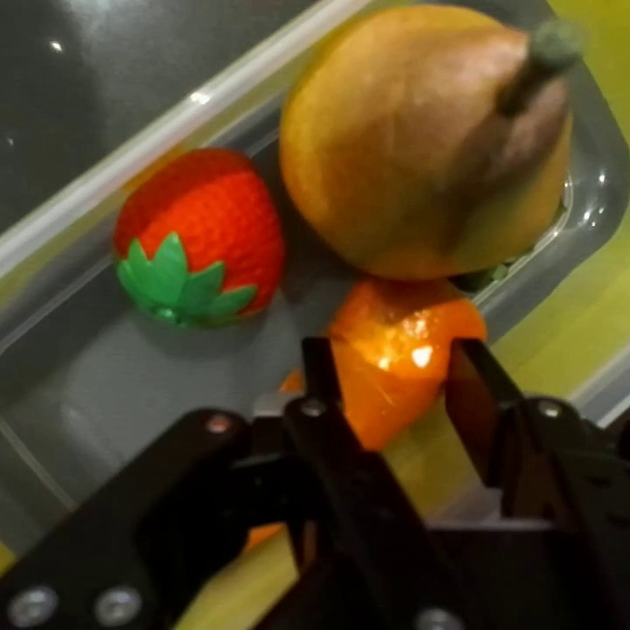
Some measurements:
- Is the red strawberry more than 30 mm wide, edge to edge?
- Yes
- Measure how far the red strawberry seen at (209, 227) and the pear seen at (412, 158) are from each other. Give it in millimetres. Reply in plain English.
- Estimated: 49 mm.
